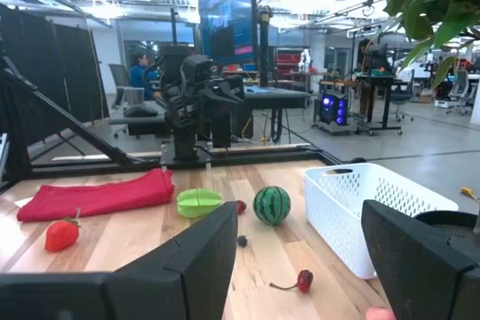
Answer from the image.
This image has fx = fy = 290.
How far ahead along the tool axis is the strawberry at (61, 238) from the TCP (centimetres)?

24.0 centimetres

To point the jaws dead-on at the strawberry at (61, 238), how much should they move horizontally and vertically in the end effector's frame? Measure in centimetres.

left by 30.6 centimetres and down by 18.4 centimetres

